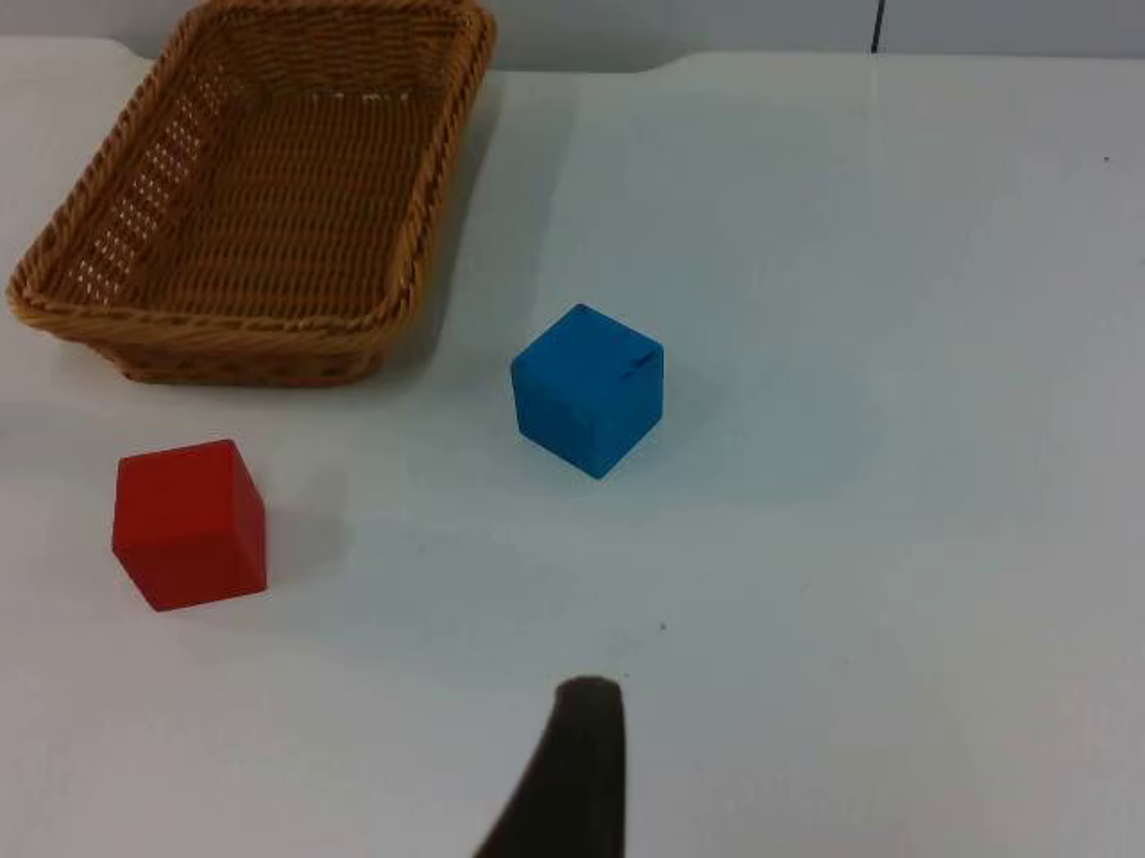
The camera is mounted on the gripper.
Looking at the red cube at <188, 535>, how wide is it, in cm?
6.7

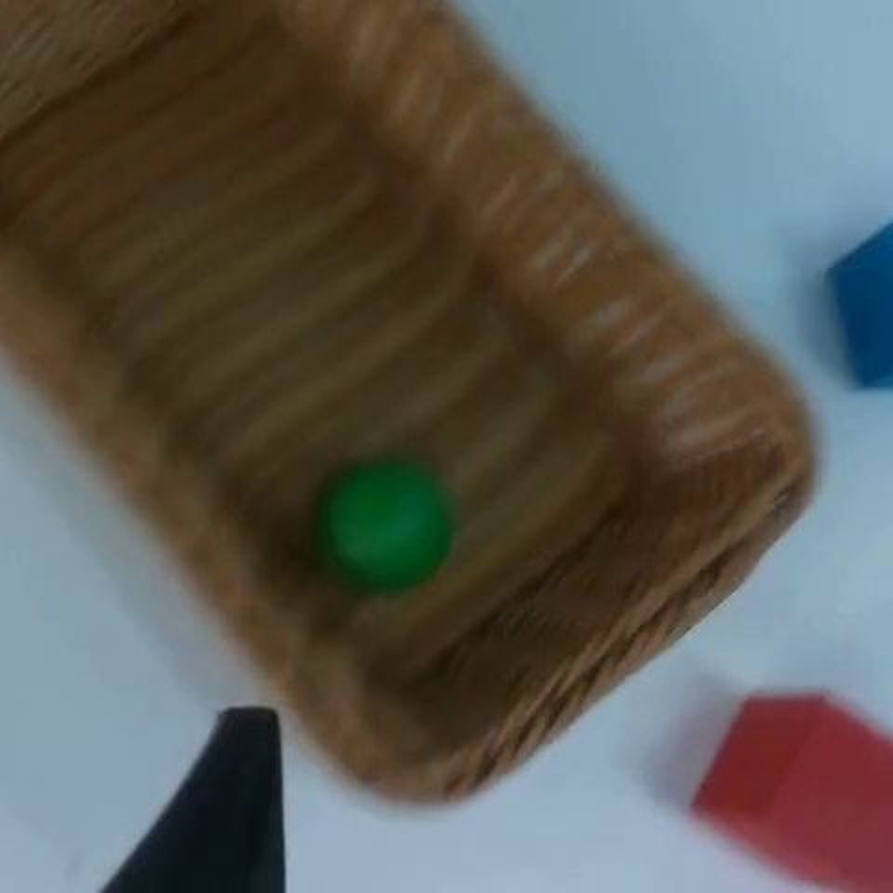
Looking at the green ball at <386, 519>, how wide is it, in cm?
4.3

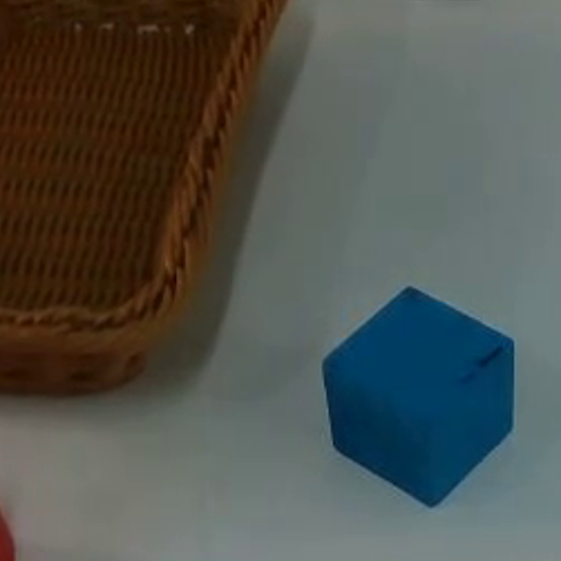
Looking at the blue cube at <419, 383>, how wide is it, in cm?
7.1

